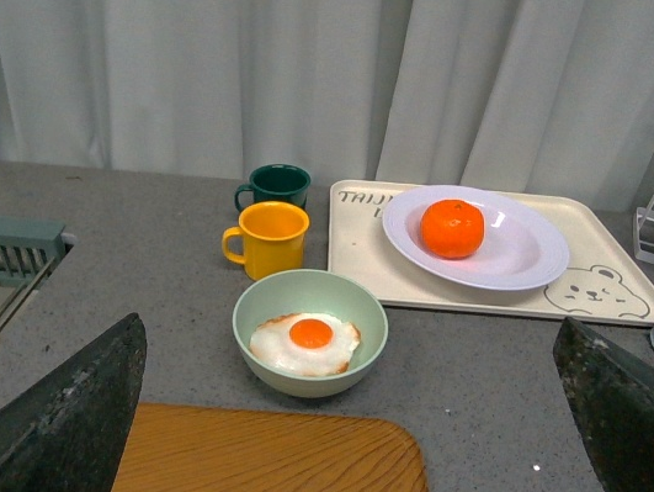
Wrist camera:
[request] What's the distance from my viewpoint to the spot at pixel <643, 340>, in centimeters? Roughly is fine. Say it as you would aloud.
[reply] fifty-three centimetres
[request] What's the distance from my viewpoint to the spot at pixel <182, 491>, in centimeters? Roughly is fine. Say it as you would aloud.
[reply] thirty-three centimetres
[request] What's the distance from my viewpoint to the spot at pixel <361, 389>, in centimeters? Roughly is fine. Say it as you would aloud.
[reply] forty-four centimetres
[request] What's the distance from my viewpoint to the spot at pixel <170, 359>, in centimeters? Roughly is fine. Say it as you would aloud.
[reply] forty-four centimetres
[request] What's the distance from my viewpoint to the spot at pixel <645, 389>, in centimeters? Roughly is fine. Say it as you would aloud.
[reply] eight centimetres
